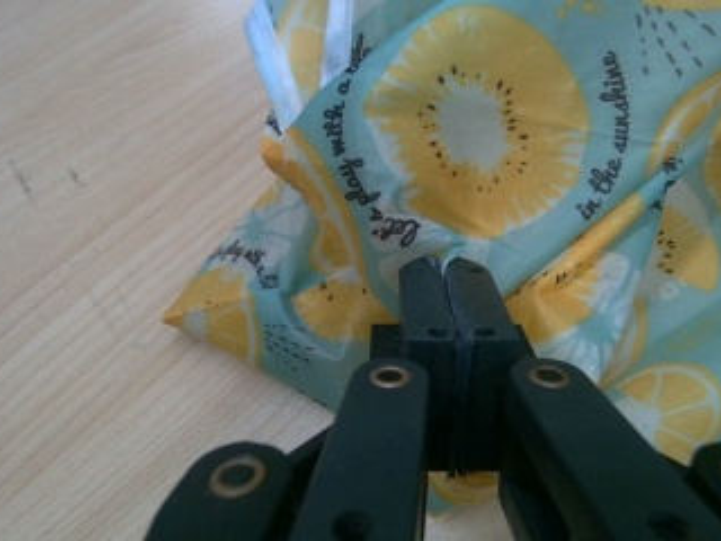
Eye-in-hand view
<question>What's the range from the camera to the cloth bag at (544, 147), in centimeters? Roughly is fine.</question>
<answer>Estimated at 12 cm.</answer>
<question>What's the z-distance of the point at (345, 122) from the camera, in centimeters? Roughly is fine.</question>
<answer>Estimated at 10 cm.</answer>
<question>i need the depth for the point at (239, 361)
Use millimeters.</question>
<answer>The point at (239, 361) sits about 168 mm away.</answer>
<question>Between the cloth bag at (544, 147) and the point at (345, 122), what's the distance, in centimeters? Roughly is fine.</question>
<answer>I'd say 6 cm.</answer>
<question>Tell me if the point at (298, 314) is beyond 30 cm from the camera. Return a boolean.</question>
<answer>False</answer>
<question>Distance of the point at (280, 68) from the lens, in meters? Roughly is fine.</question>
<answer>Roughly 0.12 m from the viewpoint.</answer>
